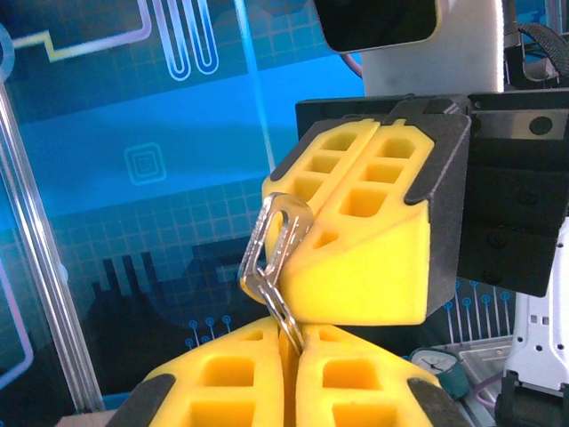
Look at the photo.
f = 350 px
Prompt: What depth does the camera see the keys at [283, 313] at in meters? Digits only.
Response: 0.079

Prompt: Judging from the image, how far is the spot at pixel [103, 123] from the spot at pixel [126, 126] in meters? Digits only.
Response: 0.046

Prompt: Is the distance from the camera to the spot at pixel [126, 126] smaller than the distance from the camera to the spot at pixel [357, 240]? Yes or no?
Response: No

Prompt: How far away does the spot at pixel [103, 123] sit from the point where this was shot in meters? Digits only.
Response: 0.660

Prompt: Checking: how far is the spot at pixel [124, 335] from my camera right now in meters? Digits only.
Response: 0.741

